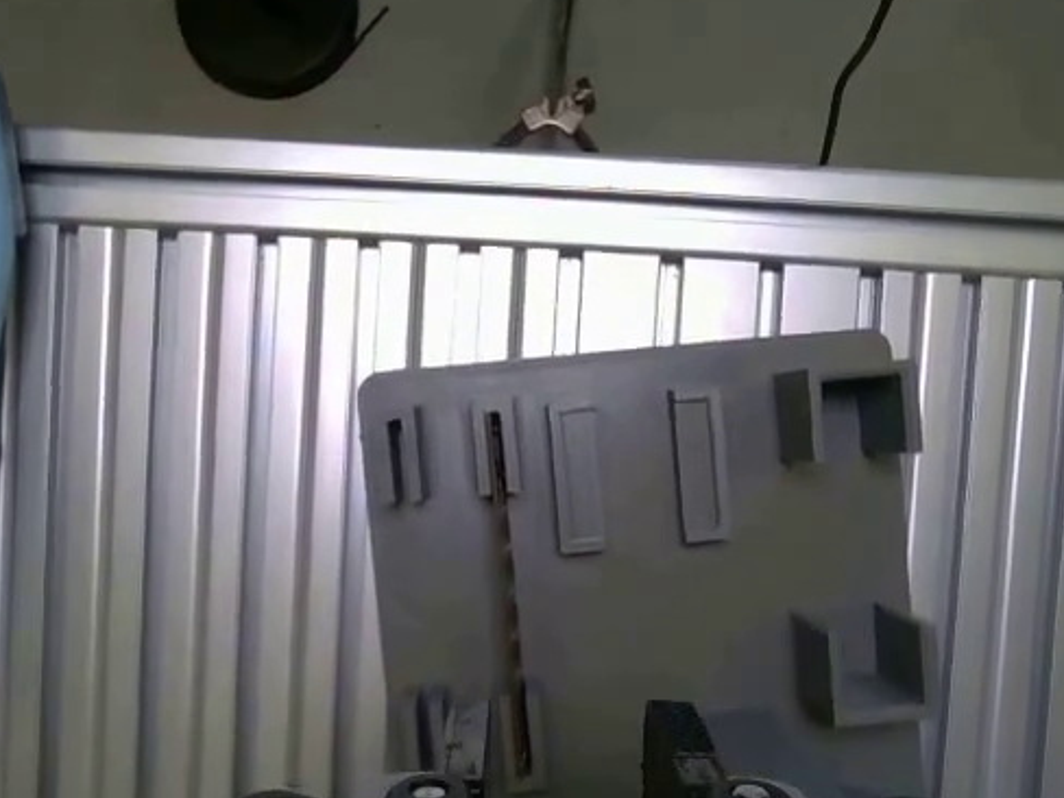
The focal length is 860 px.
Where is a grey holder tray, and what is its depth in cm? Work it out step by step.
Position in the image: (707, 504)
Edges: (385, 647), (908, 600)
Apparent span = sqrt((908 - 385)^2 + (647 - 600)^2) = 525 px
True span ≈ 20.4 cm
Depth = focal length * true span / apparent span = 860 * 20.4 / 525 = 33.4 cm
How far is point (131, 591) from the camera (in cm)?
34.1
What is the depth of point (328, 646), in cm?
34.1
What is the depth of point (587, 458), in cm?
32.5
